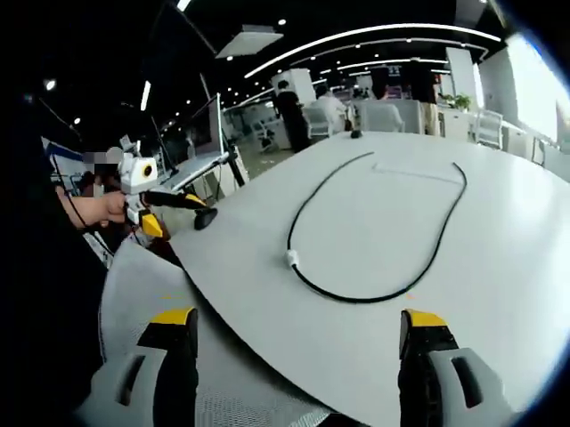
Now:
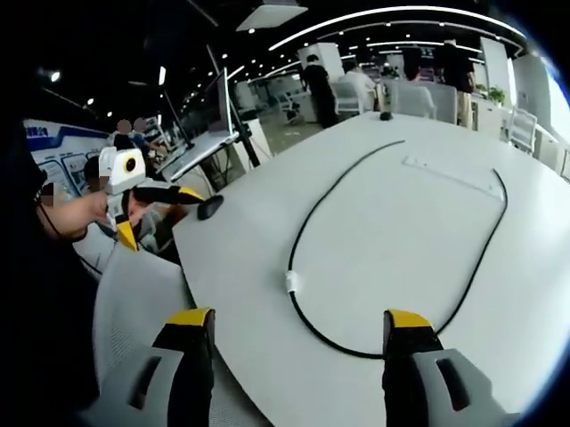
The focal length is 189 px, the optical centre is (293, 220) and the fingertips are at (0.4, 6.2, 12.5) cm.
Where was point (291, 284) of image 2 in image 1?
[293, 259]
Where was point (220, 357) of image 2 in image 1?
[230, 329]
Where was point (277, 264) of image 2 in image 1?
[276, 250]
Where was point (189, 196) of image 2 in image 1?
[194, 202]
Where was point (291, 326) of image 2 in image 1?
[295, 291]
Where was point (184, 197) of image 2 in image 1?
[190, 202]
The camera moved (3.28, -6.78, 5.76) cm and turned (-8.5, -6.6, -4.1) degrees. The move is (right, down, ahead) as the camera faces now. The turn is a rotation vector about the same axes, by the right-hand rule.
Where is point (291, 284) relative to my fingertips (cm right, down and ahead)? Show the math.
Same point in image 1: (293, 259)
Lens distortion: small
With the camera's turn undone = (293, 259) rotated by (8.5, 6.6, 4.1) degrees = (313, 231)
Disparity in y = 231 − 284 = -53 px
Pixels from centre = 231 − 220 = 11 px
Depth = (focal length × move down − pixels from centre × move ahead) / disparity = (189 × (-6.78) − 11 × 5.76) / (-53) = (-1281.42 − 63.36) / (-53) = -1344.78 / (-53) = 25.4 cm
Right of the camera ≈ -0.2 cm
Down from the camera ≈ 8.9 cm
Offset = (right, down, depth) − fingertips = (-0.2, 8.9, 25.4) − (0.4, 6.2, 12.5) = (-0.6, 2.7, 12.9) cm
Would closing now pinch that exact spot? no
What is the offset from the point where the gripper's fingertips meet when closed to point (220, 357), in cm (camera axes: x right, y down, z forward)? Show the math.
Same point in image 1: (230, 329)
Lens distortion: too large to triangulate
Estimated depth ≈ 21.0 cm
Right of the camera ≈ -10.8 cm
Down from the camera ≈ 20.2 cm
Offset = (right, down, depth) − fingertips = (-10.8, 20.2, 21.0) − (0.4, 6.2, 12.5) = (-11.2, 14.0, 8.5) cm
Would closing now pinch that exact spot? no
